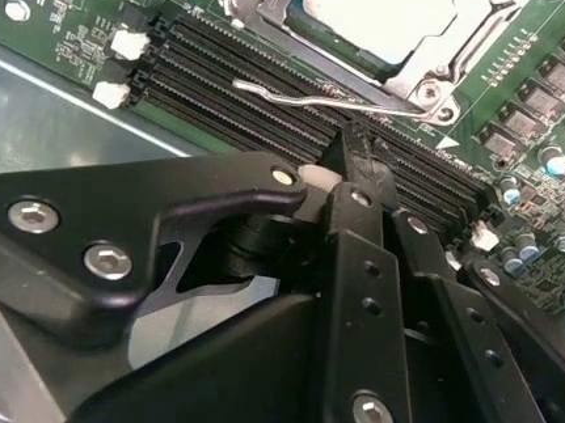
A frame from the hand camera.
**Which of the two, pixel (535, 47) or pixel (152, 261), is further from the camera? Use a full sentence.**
From the camera's viewpoint, the farther of pixel (535, 47) and pixel (152, 261) is pixel (535, 47).

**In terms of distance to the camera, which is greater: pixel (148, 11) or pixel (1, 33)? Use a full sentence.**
Between pixel (148, 11) and pixel (1, 33), the one lying at greater depth is pixel (1, 33).

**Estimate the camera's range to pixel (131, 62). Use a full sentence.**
The distance between the camera and pixel (131, 62) comes out to 0.172 m.

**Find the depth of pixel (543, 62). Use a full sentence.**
From the viewpoint of this photo, pixel (543, 62) is 0.169 m away.

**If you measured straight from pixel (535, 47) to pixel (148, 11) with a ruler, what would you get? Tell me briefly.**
Straight-line distance, pixel (535, 47) to pixel (148, 11): 0.126 m.

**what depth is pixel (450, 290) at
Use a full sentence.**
From where the picture was taken, pixel (450, 290) is about 0.096 m away.

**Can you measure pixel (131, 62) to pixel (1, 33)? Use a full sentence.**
The straight-line distance between pixel (131, 62) and pixel (1, 33) is 0.053 m.

